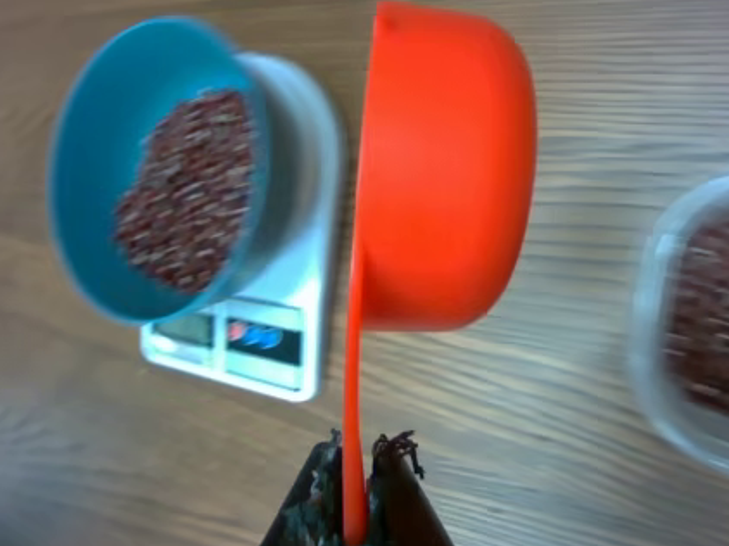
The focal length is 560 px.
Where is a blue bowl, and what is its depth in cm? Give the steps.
Location: (166, 61)
Edges: (158, 19), (158, 318)
Size in pixels = 318 - 19 = 299 px
True size ≈ 16.5 cm
Distance = focal length * true size / size in pixels = 560 * 16.5 / 299 = 30.9 cm
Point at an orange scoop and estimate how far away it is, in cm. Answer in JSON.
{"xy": [448, 125], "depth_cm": 8.5}
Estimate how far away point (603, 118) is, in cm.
29.6
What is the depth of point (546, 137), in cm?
30.9
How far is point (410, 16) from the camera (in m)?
0.094
